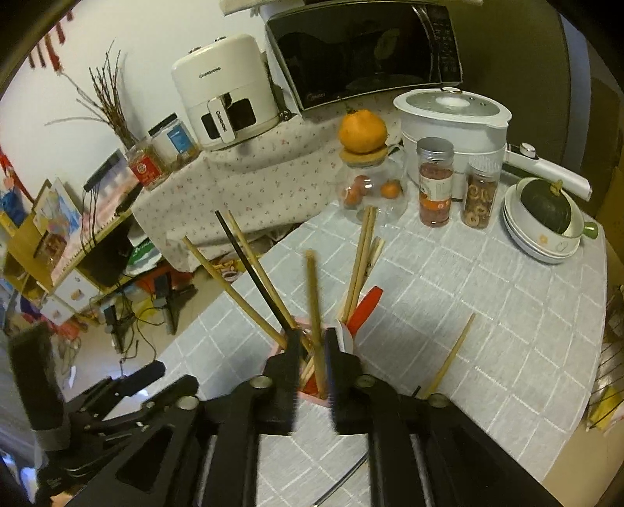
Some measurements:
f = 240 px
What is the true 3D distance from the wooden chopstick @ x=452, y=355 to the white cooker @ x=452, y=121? Looks like 33.3 cm.
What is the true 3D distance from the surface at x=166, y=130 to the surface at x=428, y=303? Looks like 71.2 cm.
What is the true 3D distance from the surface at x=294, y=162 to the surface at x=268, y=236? Looks like 26.3 cm.
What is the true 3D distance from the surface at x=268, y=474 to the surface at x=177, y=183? Looks like 68.0 cm.
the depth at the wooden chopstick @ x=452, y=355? I'd estimate 25.1 cm.
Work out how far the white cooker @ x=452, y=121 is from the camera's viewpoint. The camera is 26.1 cm from the white cooker @ x=452, y=121.
